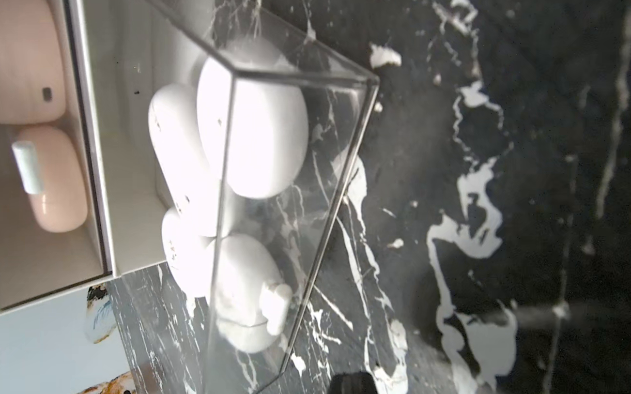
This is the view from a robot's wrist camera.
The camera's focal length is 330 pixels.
Q: The point at (300, 20) — depth?
A: 0.113 metres.
Q: depth check: the point at (524, 298) vs the point at (269, 315), which is farther
A: The point at (269, 315).
Q: Say the depth of the point at (616, 325).
A: 0.059 metres.
Q: Give the depth of the point at (327, 208) relative to the camera.
A: 0.116 metres.
Q: Estimate depth: the point at (414, 130).
A: 0.087 metres.
Q: Distance of the point at (618, 276) from the lens?
A: 0.057 metres.
